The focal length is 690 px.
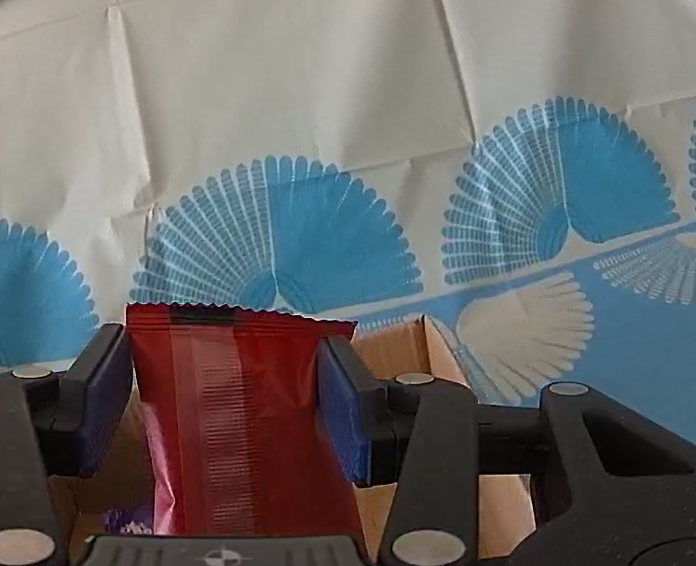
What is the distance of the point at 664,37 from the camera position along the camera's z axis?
684mm

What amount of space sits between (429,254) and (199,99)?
267 mm

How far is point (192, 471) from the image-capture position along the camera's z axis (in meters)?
0.118

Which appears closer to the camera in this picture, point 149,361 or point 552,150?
point 149,361

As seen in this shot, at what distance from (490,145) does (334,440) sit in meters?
0.601

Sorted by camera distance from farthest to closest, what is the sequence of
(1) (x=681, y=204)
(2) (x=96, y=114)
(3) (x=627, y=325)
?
(1) (x=681, y=204), (2) (x=96, y=114), (3) (x=627, y=325)

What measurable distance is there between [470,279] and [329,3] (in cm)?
30.2

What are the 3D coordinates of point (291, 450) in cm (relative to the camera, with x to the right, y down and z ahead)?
(-0.9, 3.0, 12.2)

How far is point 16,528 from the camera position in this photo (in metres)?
0.060

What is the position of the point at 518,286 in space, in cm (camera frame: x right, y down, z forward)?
(16.6, 0.7, 66.6)

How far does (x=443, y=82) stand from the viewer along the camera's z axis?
2.184ft

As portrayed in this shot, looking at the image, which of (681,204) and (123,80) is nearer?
(123,80)

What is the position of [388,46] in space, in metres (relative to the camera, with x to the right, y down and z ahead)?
(0.044, -0.228, 0.654)

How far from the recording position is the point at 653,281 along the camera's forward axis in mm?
627

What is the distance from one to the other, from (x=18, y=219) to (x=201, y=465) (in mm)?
606

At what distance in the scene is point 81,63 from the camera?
636 mm

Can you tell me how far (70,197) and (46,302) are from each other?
10.7 centimetres

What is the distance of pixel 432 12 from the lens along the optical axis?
65.7 centimetres

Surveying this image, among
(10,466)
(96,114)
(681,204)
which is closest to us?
(10,466)

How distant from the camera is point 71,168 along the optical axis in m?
0.639

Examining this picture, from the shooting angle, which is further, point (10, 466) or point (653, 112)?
point (653, 112)

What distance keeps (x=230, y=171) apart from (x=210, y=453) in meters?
0.551

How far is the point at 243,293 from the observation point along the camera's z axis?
2.135 ft
